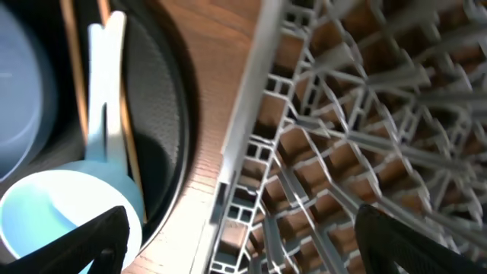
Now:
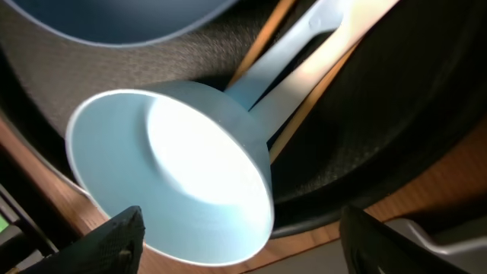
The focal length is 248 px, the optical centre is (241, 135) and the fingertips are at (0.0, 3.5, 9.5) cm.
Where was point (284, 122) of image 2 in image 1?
[125, 154]
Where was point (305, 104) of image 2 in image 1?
[126, 138]
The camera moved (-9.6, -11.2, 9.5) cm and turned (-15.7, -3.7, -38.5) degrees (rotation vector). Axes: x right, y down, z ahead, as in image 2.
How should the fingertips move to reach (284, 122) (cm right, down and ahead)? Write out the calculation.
In image 1: (125, 154)
Lens distortion: small
Without the rotation = (125, 154) rotated by (15.7, 3.7, 38.5) degrees = (173, 16)
Disparity in x = 173 − 284 = -111 px
Pixels from centre = 173 − 241 = -68 px
Depth = (focal length × move right − pixels from centre × move ahead) ÷ disparity = (248 × (-9.6) − (-68) × 9.5) ÷ (-111) = (-2380.8 − (-646)) ÷ (-111) = -1734.8 ÷ (-111) = 15.6 cm
Right of the camera = (x − centre x) × depth ÷ focal length = (284 − 241) × 15.6 ÷ 248 = 2.7 cm
Down from the camera = (y − centre y) × depth ÷ focal length = (122 − 135) × 15.6 ÷ 248 = -0.8 cm
From the fingertips = (right, down, depth) − fingertips = (2.7, -0.8, 15.6) − (0.0, 3.5, 9.5) = (2.7, -4.3, 6.1) cm
Between the fingers? no
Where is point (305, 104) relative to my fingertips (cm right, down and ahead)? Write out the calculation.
In image 1: (126, 138)
Lens distortion: small
Without the rotation = (126, 138) rotated by (15.7, 3.7, 38.5) degrees = (183, 2)
Disparity in x = 183 − 305 = -122 px
Pixels from centre = 183 − 241 = -58 px
Depth = (focal length × move right − pixels from centre × move ahead) ÷ disparity = (248 × (-9.6) − (-58) × 9.5) ÷ (-122) = (-2380.8 − (-551)) ÷ (-122) = -1829.8 ÷ (-122) = 15.0 cm
Right of the camera = (x − centre x) × depth ÷ focal length = (305 − 241) × 15.0 ÷ 248 = 3.9 cm
Down from the camera = (y − centre y) × depth ÷ focal length = (104 − 135) × 15.0 ÷ 248 = -1.9 cm
From the fingertips = (right, down, depth) − fingertips = (3.9, -1.9, 15.0) − (0.0, 3.5, 9.5) = (3.9, -5.4, 5.5) cm
Between the fingers? no
